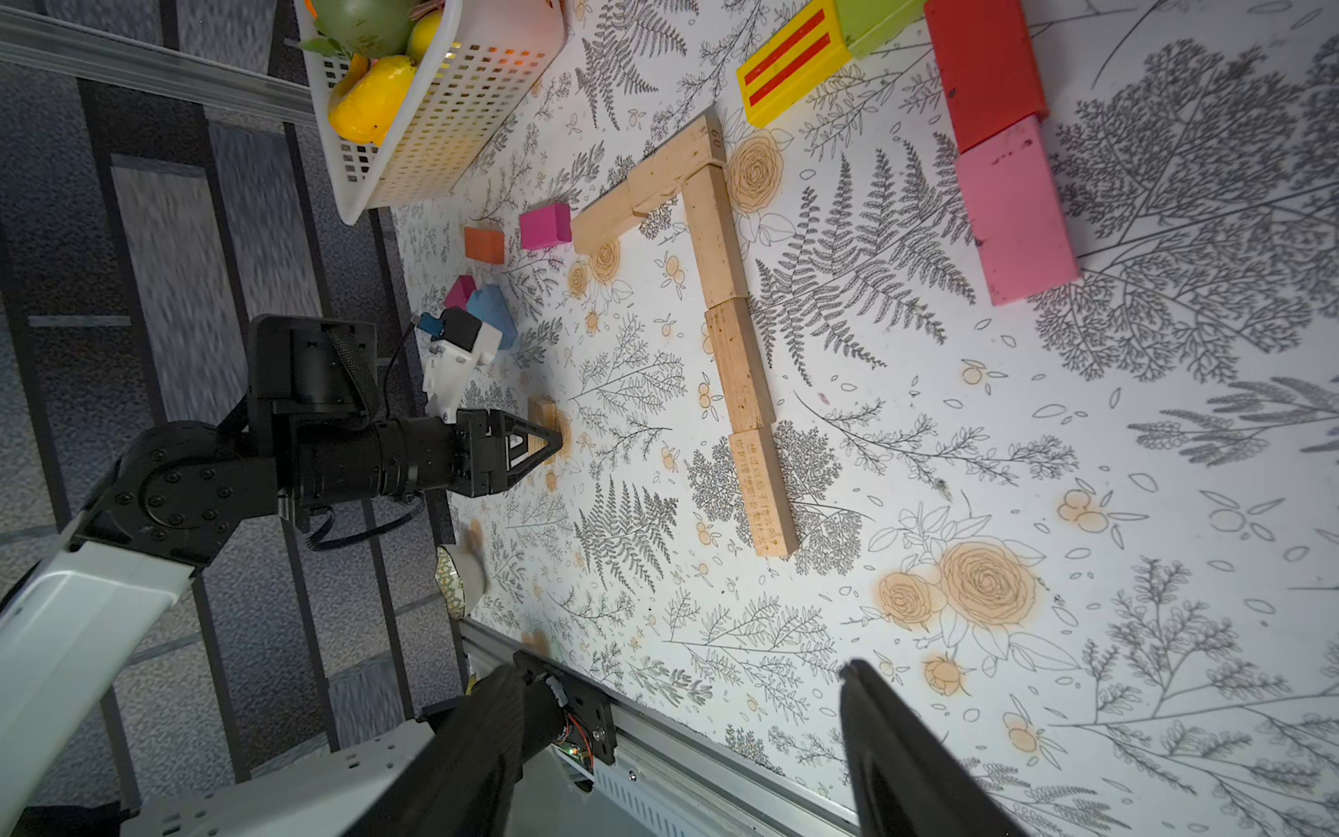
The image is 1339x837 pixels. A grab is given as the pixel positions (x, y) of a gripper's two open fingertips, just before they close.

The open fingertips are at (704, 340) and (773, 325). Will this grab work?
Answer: Yes

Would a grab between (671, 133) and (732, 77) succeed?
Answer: No

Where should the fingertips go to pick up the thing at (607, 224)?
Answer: [[697, 303], [758, 219]]

